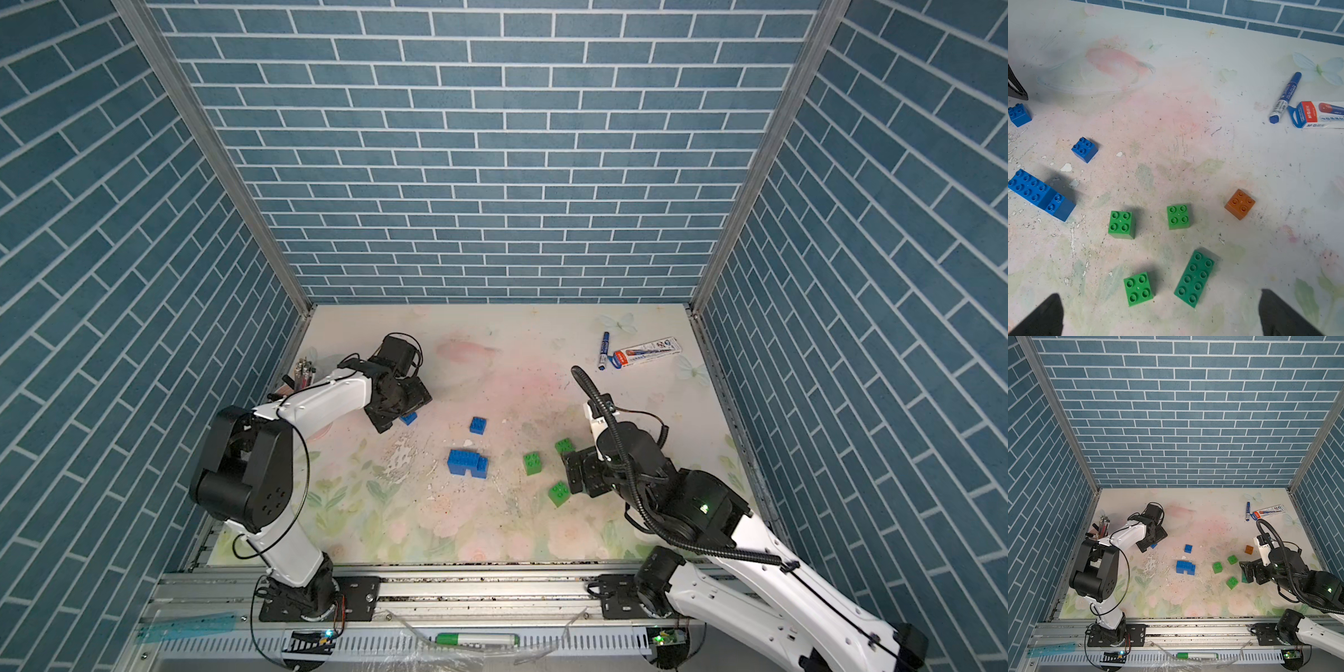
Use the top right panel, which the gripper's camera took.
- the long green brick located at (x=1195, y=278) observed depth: 27.4 centimeters.
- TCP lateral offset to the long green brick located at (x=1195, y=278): 5.2 centimeters right.
